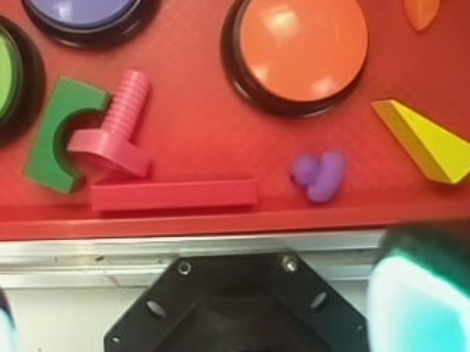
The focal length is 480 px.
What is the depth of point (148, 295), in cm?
28.6
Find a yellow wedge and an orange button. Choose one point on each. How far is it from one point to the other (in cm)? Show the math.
Yellow wedge: at (431, 140), depth: about 27.8 cm
Orange button: at (302, 42), depth: about 27.1 cm
Difference across the image: about 9.7 cm
Depth difference = 27.8 - 27.1 = 0.7 cm
Distance = sqrt(difference across the image^2 + depth difference^2) = sqrt(9.7^2 + 0.7^2) = 9.7 cm
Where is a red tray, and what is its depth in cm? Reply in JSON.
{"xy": [191, 9], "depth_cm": 30.3}
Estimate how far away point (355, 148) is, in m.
0.30
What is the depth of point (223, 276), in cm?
28.6
